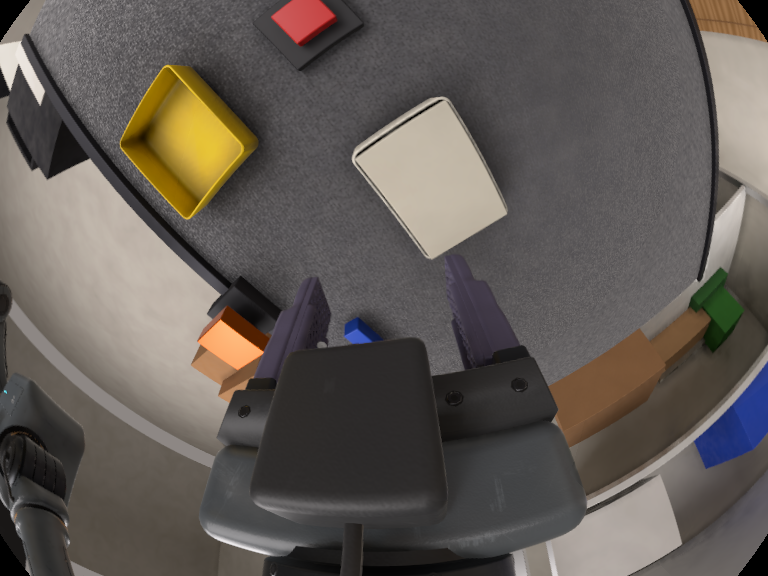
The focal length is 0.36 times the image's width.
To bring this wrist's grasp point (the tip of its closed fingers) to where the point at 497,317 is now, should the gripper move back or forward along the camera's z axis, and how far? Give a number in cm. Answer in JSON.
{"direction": "back", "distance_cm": 6.0}

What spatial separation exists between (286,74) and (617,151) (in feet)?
1.587

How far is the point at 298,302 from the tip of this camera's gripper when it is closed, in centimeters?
5.0

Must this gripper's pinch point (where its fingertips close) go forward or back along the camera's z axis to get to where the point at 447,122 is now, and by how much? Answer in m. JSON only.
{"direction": "forward", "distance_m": 0.073}

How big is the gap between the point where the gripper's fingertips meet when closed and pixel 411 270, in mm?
253

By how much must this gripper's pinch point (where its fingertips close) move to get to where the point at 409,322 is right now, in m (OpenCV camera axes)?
(0.044, 0.061, 0.314)

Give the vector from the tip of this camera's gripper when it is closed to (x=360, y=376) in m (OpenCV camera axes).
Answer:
(-0.005, 0.017, -0.109)

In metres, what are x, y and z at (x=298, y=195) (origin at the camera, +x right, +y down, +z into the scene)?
(-0.109, -0.118, 0.327)

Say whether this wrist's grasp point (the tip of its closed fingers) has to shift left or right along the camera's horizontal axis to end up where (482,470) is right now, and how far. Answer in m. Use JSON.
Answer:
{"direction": "right", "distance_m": 0.021}

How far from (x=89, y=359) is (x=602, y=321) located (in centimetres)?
453.1

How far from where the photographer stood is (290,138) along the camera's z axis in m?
0.281

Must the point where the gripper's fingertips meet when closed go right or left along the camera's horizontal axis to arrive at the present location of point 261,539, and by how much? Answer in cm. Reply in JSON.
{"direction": "left", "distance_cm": 2.7}

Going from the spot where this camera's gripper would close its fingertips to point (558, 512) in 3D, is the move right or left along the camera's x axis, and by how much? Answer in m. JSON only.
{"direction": "right", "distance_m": 0.034}

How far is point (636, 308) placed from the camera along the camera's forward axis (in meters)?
0.511

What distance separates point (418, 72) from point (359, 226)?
0.694 ft

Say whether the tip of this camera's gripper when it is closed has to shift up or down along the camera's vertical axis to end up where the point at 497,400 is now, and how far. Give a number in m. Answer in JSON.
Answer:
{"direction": "down", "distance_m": 0.029}

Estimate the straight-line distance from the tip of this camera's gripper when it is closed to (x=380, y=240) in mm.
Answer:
225

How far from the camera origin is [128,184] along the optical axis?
0.880ft

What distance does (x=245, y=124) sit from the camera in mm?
262

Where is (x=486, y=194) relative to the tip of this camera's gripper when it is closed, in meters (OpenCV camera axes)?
(0.114, -0.103, 0.121)
